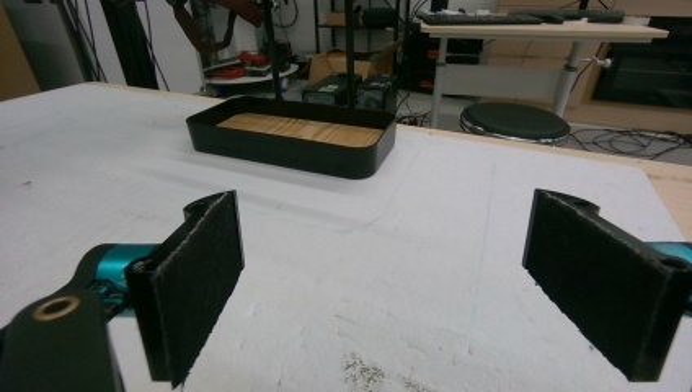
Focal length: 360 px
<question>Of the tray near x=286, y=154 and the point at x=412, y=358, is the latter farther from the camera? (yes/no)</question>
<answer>No</answer>
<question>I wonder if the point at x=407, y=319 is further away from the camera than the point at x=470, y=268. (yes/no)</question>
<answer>No</answer>
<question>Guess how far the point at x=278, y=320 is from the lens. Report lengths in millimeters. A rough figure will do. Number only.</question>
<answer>180</answer>
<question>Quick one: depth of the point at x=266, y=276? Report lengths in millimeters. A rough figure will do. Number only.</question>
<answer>206</answer>
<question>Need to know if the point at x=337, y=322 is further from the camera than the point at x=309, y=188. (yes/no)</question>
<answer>No</answer>
